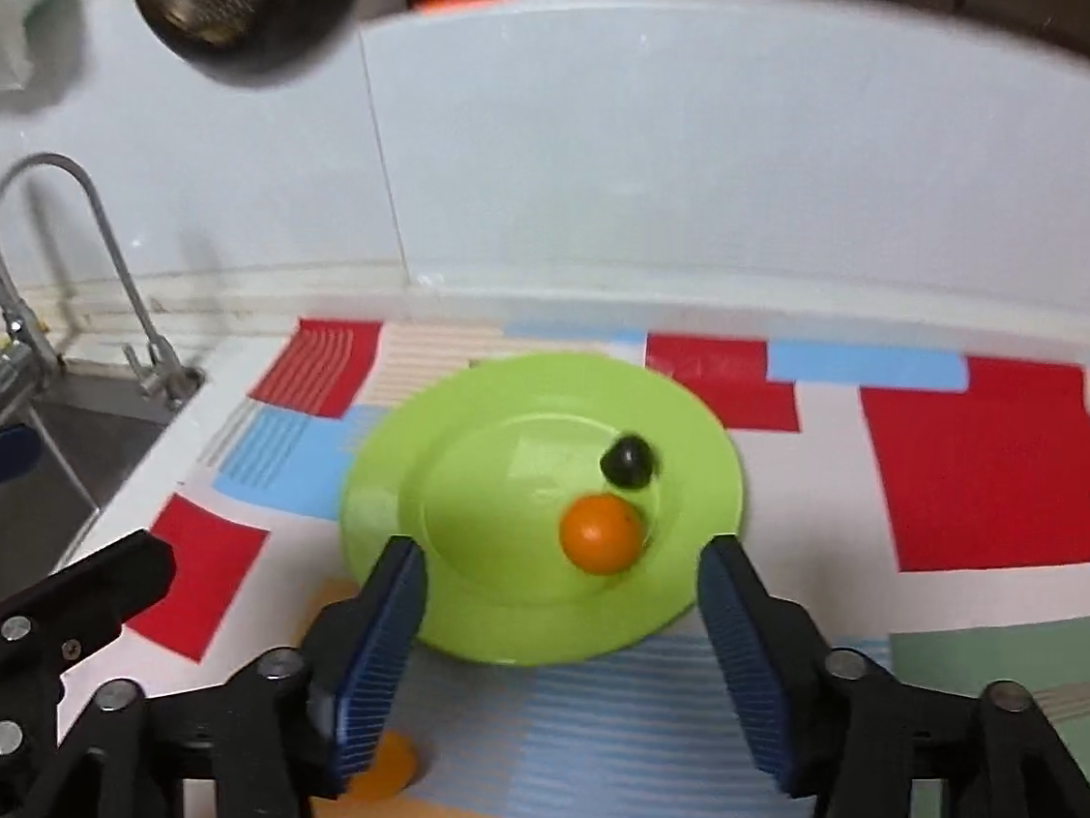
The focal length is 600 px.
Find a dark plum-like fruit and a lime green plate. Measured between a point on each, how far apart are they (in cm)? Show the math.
Dark plum-like fruit: at (629, 463), depth ~ 31.3 cm
Lime green plate: at (477, 497), depth ~ 32.9 cm
Difference across the image ~ 8.6 cm
Depth difference = 32.9 - 31.3 = 1.6 cm
Distance = sqrt(difference across the image**2 + depth difference**2) = sqrt(8.6**2 + 1.6**2) = 8.7 cm
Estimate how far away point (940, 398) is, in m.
0.357
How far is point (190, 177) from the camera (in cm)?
42.2
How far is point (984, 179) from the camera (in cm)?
30.6
